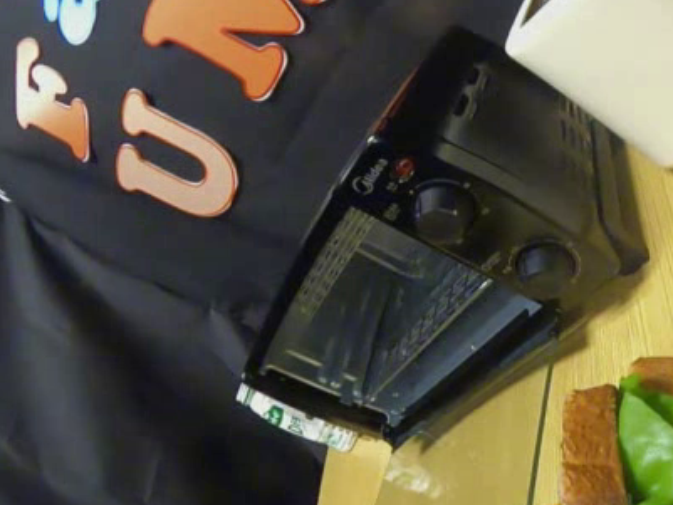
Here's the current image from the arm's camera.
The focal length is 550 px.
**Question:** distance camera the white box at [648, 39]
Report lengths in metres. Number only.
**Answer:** 0.238

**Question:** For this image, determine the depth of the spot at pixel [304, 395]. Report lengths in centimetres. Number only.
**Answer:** 47.0

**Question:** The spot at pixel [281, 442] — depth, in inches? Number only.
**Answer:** 47.8

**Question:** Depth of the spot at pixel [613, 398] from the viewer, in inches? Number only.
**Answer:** 4.7

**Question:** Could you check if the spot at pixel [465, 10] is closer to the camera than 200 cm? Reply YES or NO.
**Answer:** YES

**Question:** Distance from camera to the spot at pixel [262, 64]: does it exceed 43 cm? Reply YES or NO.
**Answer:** YES

